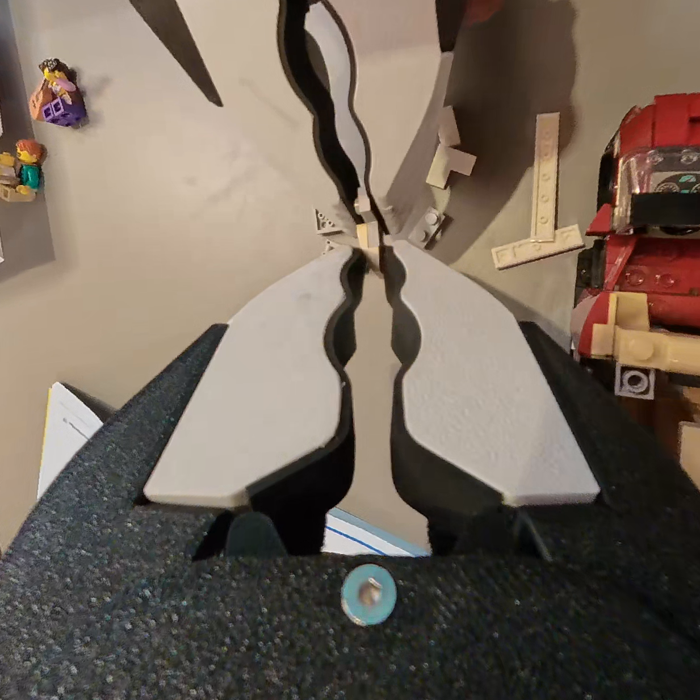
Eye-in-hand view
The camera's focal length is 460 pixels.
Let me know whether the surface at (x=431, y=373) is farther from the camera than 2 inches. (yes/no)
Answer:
yes
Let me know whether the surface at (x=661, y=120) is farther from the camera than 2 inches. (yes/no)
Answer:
yes
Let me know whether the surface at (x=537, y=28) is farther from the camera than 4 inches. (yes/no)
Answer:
yes
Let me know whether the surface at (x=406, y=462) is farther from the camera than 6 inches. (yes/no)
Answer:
no
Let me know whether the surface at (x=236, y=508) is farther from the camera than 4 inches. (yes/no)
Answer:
no
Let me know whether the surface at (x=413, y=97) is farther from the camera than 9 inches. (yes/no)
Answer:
no
